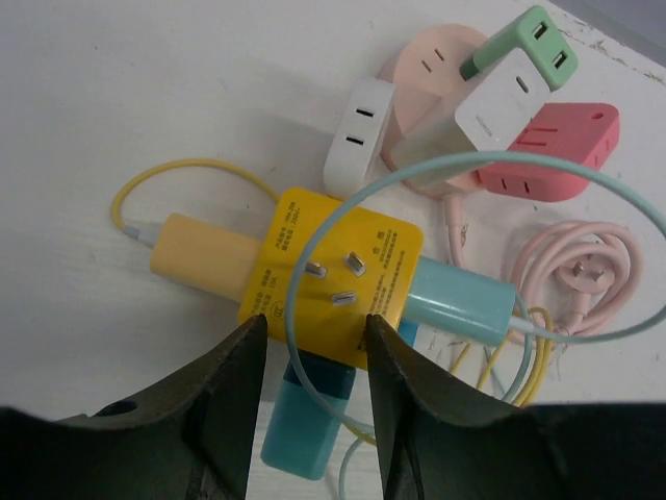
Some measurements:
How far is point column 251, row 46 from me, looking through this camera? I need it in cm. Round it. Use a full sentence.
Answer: In this image, the depth of point column 251, row 46 is roughly 22 cm.
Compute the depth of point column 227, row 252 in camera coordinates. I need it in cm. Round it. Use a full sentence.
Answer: Point column 227, row 252 has a depth from the camera of 17 cm.
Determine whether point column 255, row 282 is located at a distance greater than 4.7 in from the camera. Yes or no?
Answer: Yes.
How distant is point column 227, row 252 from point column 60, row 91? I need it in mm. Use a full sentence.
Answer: Point column 60, row 91 and point column 227, row 252 are 113 mm apart.
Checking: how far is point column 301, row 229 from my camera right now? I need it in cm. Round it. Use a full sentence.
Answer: Point column 301, row 229 sits 16 cm from the camera.
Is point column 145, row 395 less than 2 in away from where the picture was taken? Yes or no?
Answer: No.
